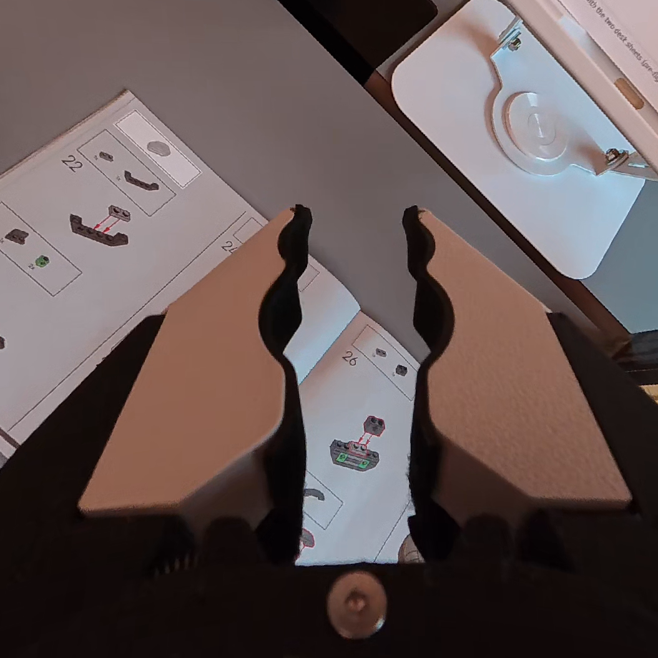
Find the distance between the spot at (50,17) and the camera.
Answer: It's roughly 11.3 in from the lens.
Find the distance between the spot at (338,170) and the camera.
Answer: It's roughly 13.1 in from the lens.
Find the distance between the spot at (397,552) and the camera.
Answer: It's roughly 12.4 in from the lens.
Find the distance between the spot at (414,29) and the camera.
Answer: It's roughly 14.5 in from the lens.
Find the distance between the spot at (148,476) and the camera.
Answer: It's roughly 2.8 in from the lens.
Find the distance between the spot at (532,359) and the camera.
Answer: It's roughly 3.3 in from the lens.
